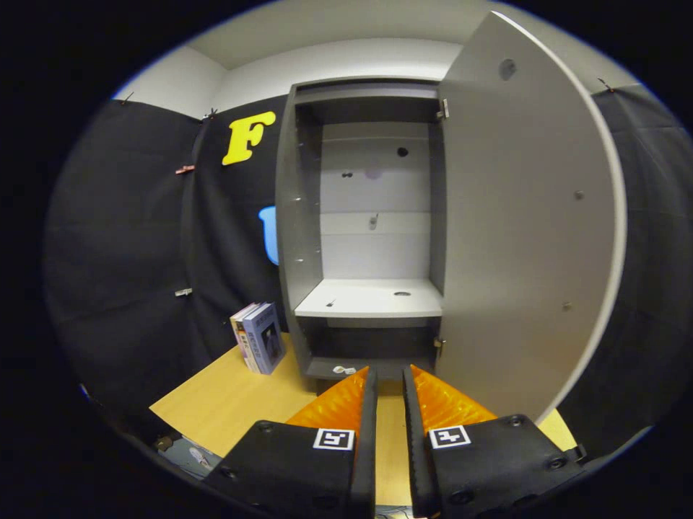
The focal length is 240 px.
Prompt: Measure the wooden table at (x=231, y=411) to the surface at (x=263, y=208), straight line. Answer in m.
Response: 0.822 m

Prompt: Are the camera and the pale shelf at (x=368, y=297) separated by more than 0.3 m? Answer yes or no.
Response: yes

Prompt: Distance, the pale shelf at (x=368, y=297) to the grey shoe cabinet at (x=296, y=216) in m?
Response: 0.282 m

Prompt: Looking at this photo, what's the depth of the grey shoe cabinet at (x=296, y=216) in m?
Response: 0.528 m

